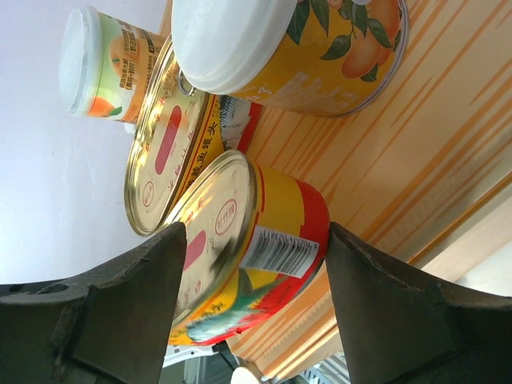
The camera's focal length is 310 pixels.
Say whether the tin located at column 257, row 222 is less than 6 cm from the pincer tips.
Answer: yes
